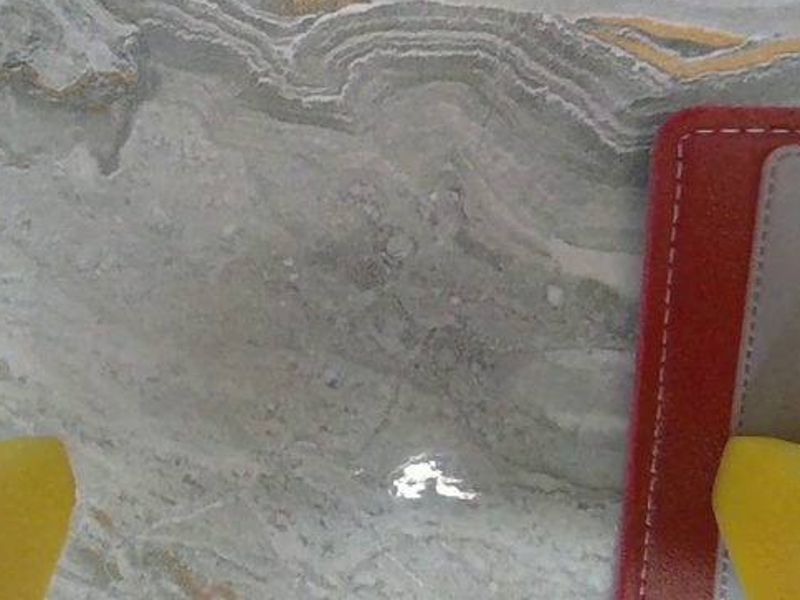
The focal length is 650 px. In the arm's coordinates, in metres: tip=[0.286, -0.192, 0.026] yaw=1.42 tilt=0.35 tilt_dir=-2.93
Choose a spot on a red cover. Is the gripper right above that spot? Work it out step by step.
Red cover: at (711, 151)
Going straight down, the gripper lands at: (401, 439)
Gap right in the picture ≈ 0.044 m
Gap up in the picture ≈ 0.046 m
Picture right, in the arm's axes = (cos(yaw), sin(yaw)) = (cos(1.42), sin(1.42)) = (0.150, 0.989)
Picture up, in the arm's axes = (-sin(yaw), cos(yaw)) = (-0.989, 0.150)
Move = gap right × picture right + gap up × picture up = 0.044 × (0.150, 0.989) + 0.046 × (-0.989, 0.150) = (-0.039, 0.050) m
New position = tip + move = (0.286, -0.192) + (-0.039, 0.050) = (0.247, -0.142) m
Length of the move = √((-0.039)² + 0.050²) = 0.063 m
Lined up (within 0.02 m)? 0.063 ≥ 0.02, so no
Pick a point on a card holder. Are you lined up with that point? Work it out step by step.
Card holder: at (766, 195)
Going straight down, the gripper lands at: (401, 439)
Gap right in the picture ≈ 0.051 m
Gap up in the picture ≈ 0.040 m
Picture right, in the arm's axes = (cos(yaw), sin(yaw)) = (cos(1.42), sin(1.42)) = (0.150, 0.989)
Picture up, in the arm's axes = (-sin(yaw), cos(yaw)) = (-0.989, 0.150)
Move = gap right × picture right + gap up × picture up = 0.051 × (0.150, 0.989) + 0.040 × (-0.989, 0.150) = (-0.032, 0.056) m
New position = tip + move = (0.286, -0.192) + (-0.032, 0.056) = (0.254, -0.136) m
Length of the move = √((-0.032)² + 0.056²) = 0.064 m
Lined up (within 0.02 m)? 0.064 ≥ 0.02, so no
